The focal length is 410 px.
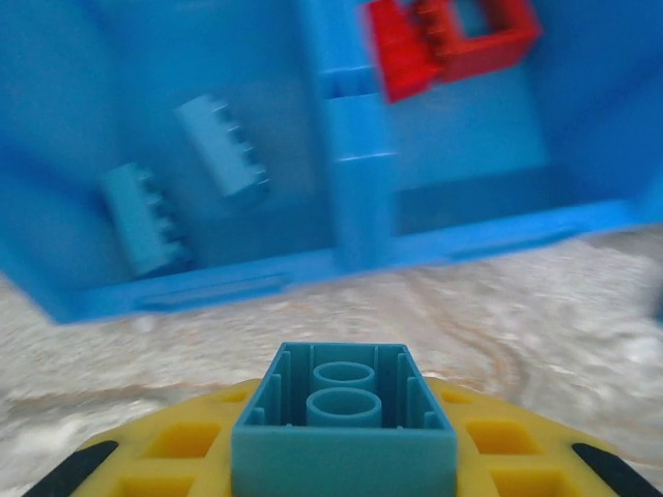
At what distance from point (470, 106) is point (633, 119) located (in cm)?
10.0

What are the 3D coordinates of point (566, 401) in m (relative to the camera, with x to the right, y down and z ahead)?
(0.138, 0.091, 0.242)

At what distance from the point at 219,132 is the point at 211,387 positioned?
0.150 m

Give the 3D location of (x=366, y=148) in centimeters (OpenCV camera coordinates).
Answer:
(1.1, -3.7, 15.1)

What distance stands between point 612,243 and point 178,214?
0.279m

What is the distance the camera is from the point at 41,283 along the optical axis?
17.1cm

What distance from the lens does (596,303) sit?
0.253m

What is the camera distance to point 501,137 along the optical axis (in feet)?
0.888

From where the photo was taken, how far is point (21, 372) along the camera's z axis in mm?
239

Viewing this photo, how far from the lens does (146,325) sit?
0.807 ft

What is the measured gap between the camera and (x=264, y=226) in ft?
0.840

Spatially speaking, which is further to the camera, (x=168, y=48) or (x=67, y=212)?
(x=168, y=48)

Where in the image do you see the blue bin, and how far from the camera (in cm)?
[207, 290], 20.0 cm

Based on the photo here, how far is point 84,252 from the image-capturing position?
0.203 m

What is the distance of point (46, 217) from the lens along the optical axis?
0.180 m

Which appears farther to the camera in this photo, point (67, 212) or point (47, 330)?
point (47, 330)

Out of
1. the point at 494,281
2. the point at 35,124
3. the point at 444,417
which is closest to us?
the point at 444,417

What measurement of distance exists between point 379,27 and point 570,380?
25.0 cm

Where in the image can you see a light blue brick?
[342, 414]
